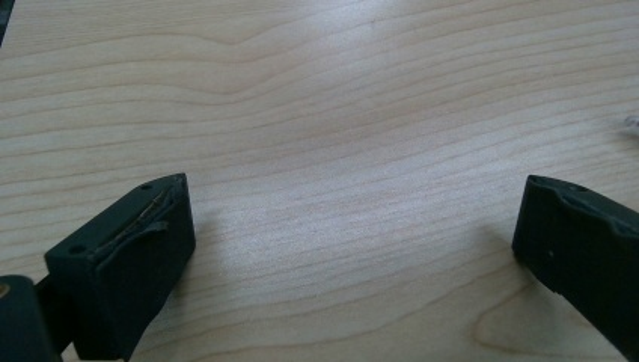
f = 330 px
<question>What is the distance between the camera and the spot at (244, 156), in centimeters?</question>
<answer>11.0 cm</answer>
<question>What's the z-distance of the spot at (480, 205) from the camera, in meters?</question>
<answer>0.103 m</answer>
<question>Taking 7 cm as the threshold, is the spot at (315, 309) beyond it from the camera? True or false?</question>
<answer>true</answer>
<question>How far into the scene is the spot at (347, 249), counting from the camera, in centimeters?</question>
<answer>9.8 cm</answer>
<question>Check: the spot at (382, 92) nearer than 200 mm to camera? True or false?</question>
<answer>true</answer>
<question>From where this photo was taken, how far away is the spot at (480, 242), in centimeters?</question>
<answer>9.8 cm</answer>
